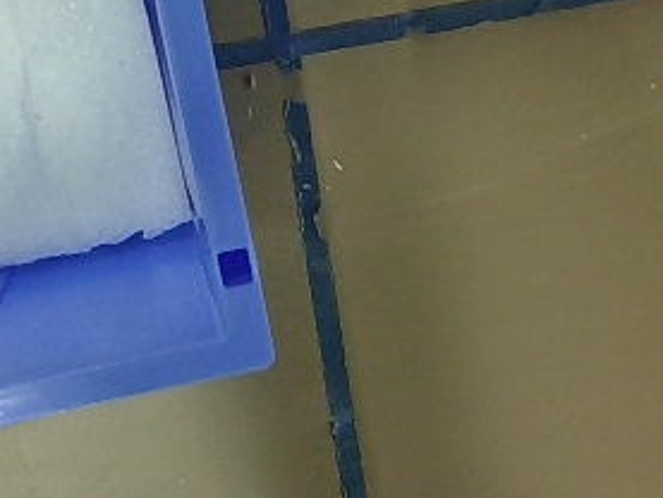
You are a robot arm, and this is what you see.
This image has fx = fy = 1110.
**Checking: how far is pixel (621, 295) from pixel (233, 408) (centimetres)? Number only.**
17

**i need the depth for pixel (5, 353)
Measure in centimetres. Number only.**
32

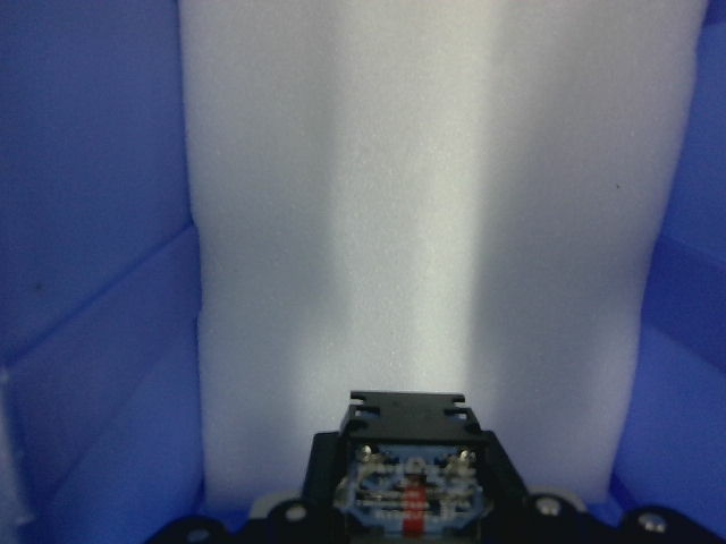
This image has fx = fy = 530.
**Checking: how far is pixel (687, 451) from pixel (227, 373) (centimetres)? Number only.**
17

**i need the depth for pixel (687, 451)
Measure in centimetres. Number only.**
18

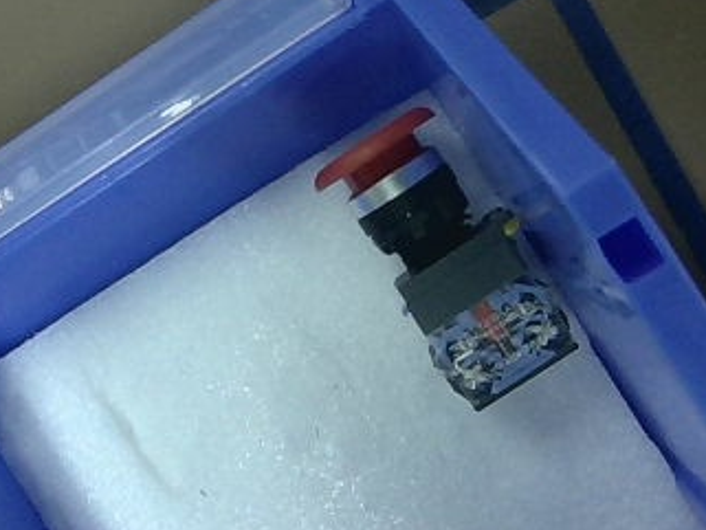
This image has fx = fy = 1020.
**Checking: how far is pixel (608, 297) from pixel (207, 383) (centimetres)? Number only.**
14

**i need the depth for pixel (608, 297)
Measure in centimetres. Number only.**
22

